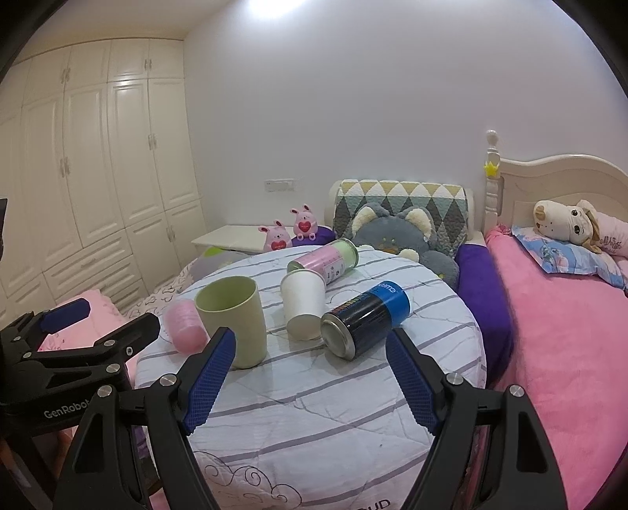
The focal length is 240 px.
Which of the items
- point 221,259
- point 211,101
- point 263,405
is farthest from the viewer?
point 211,101

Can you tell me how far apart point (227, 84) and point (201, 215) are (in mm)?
1175

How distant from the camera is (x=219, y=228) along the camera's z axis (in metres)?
1.862

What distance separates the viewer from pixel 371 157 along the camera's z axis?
3.744 feet

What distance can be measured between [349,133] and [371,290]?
3.671 feet

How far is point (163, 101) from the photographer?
1.377 metres

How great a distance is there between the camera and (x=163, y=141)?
1514 millimetres

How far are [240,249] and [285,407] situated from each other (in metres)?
1.250

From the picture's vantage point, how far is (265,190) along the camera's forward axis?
1.574m

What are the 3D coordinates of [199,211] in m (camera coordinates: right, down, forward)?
(-0.994, -0.520, 1.992)

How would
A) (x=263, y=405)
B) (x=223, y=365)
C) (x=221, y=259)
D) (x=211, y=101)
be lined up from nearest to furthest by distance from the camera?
(x=223, y=365) < (x=263, y=405) < (x=221, y=259) < (x=211, y=101)

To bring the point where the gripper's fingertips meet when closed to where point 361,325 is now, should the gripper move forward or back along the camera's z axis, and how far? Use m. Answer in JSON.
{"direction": "forward", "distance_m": 0.130}

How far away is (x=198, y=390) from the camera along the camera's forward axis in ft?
0.233

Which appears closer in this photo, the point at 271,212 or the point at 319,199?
the point at 319,199

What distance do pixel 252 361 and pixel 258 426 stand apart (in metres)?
0.090

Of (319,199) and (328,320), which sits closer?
(328,320)

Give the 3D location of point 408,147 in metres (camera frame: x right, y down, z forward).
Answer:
(0.487, -0.599, 1.016)

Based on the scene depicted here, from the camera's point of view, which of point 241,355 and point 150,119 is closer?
point 241,355

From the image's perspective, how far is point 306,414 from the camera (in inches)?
8.38

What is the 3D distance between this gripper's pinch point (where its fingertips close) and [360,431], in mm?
137

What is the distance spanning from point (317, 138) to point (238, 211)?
86.2cm

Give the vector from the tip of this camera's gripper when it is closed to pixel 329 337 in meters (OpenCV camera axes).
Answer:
(0.022, 0.046, 0.152)

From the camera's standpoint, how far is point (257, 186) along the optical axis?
159.3 cm

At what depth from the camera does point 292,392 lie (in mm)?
243

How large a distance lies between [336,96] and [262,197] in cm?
84.6

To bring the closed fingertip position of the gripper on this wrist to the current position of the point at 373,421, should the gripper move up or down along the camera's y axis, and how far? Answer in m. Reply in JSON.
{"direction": "down", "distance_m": 0.110}

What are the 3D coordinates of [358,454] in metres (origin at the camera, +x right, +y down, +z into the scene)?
(0.043, 0.164, 0.165)
